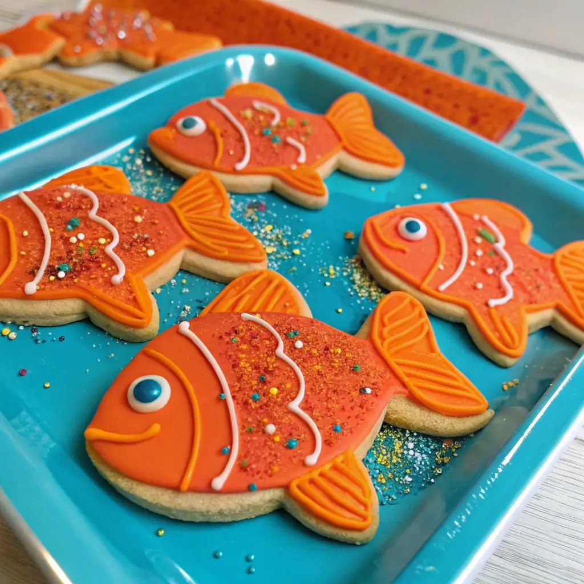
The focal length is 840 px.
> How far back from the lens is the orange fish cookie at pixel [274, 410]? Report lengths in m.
0.201 metres
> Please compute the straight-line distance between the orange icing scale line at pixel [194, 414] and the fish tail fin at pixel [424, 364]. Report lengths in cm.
6.1 centimetres
